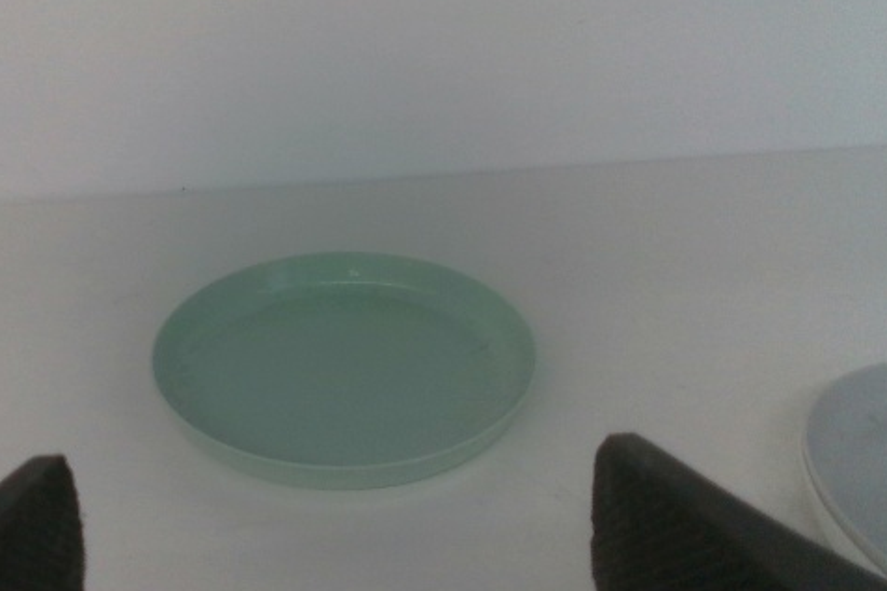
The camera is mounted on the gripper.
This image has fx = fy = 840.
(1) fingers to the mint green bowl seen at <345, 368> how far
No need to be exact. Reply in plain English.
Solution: Straight-line range from the fingertips to the mint green bowl seen at <345, 368>: 30 cm.
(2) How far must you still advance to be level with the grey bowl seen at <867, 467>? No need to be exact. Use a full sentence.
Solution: For the fingertips to be even with the grey bowl seen at <867, 467>, the arm must advance 19 cm.
